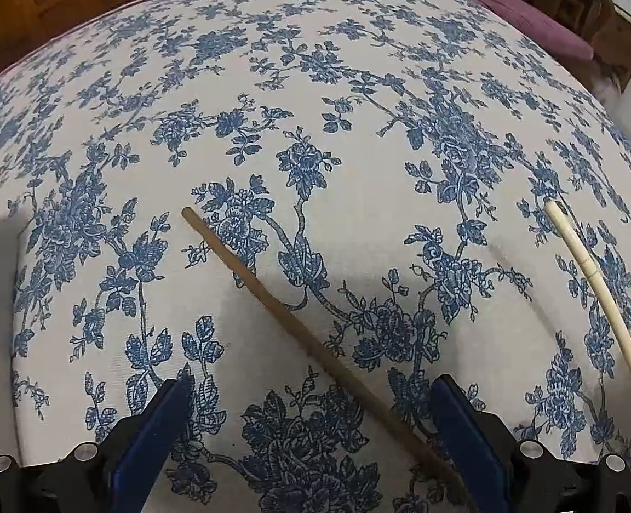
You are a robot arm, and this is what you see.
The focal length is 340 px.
From where this photo was taken, how far away is the brown wooden chopstick at [305, 337], in cm?
Approximately 12.4 centimetres
Tell me the depth offset from pixel [222, 485] to pixel [448, 144]. (Unit: cm)
Approximately 7.9 centimetres
Estimate the distance between the camera and pixel [354, 394]. (Unit: cm)
Approximately 11.3 centimetres
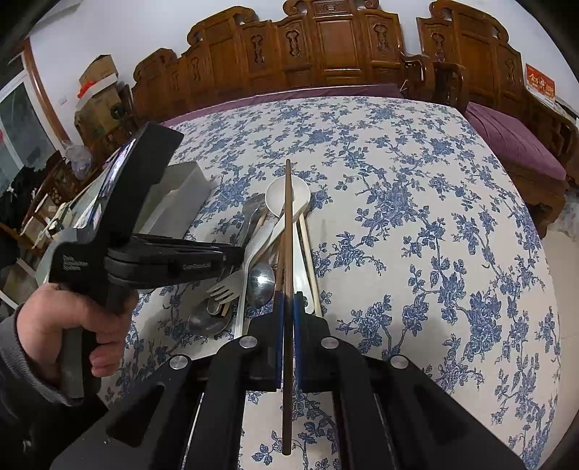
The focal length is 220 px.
From where this photo was taken, how far away is pixel [292, 432], in cm?
Approximately 12.9 centimetres
Estimate the distance between the camera and pixel [198, 159]. (Unit: cm)
Approximately 43.9 centimetres
